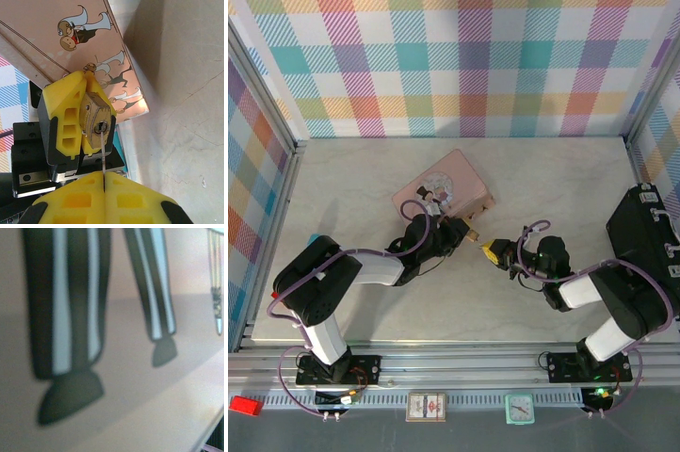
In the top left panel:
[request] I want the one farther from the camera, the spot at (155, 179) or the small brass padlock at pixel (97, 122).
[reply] The spot at (155, 179) lies farther out.
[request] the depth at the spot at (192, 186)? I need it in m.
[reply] Somewhere near 0.215 m.
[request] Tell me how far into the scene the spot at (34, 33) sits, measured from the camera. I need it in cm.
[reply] Around 12.0 cm.
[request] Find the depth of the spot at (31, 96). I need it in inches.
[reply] 7.8 in, roughly.
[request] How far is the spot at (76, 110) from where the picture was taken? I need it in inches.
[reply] 5.1 in, roughly.
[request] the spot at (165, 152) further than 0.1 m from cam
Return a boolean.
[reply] True
